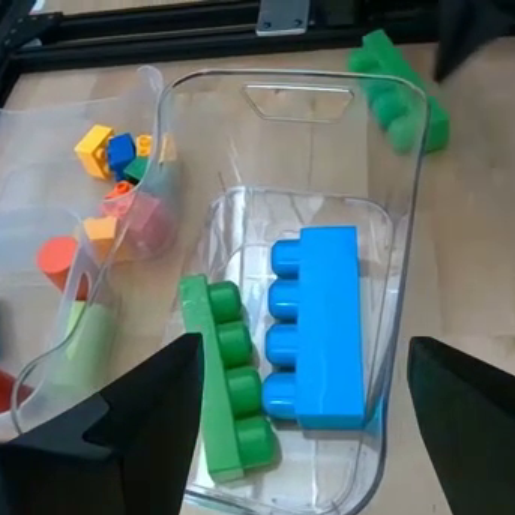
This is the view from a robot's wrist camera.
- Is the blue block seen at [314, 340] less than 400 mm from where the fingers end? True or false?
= True
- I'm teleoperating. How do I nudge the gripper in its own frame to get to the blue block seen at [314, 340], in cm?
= right 2.7, down 8.0 and forward 16.4
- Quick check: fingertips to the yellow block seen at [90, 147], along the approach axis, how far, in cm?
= 32.6
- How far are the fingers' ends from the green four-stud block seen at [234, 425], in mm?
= 181
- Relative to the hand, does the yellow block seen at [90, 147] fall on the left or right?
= left
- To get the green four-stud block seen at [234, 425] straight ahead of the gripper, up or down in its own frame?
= down
